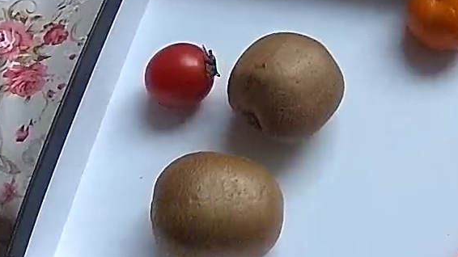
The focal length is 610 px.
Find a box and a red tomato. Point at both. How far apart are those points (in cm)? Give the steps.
Box: pixel (422, 153), depth ≈ 28.6 cm
Red tomato: pixel (180, 73), depth ≈ 29.4 cm
Difference across the image ≈ 12.5 cm
Depth difference = 29.4 - 28.6 = 0.8 cm
Distance = √(difference across the image² + depth difference²) = √(12.5² + 0.8²) = 12.5 cm
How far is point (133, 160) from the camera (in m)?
0.307
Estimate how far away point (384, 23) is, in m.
0.320
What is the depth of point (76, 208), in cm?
30.0
